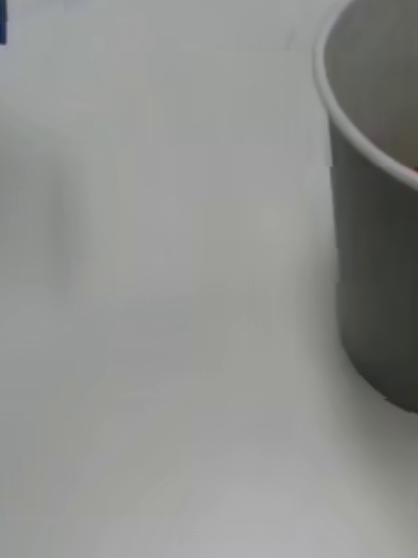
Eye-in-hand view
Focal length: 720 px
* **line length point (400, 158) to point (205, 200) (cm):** 18.1
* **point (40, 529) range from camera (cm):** 43.9
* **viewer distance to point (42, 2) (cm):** 79.6
